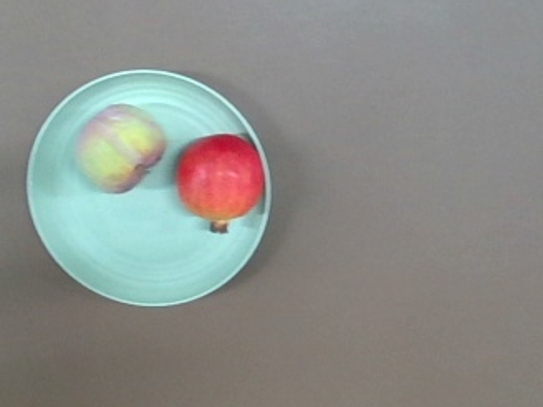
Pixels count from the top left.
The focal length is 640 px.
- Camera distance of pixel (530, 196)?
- 61.7 cm
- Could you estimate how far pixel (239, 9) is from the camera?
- 57.4 cm
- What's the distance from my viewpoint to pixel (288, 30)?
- 57.8 cm
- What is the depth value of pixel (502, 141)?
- 60.4 cm
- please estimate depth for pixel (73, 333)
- 65.0 cm
